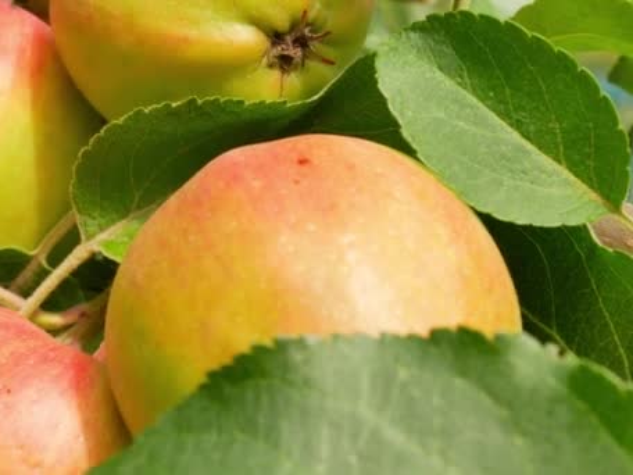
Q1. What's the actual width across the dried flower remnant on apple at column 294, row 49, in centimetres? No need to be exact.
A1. About 1 centimetre.

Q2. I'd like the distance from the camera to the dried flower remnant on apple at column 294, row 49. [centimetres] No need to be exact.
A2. About 39 centimetres.

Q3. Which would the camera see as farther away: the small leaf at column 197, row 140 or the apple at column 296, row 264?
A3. The small leaf.

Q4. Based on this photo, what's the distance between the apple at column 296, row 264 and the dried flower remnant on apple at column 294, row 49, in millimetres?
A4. About 79 millimetres.

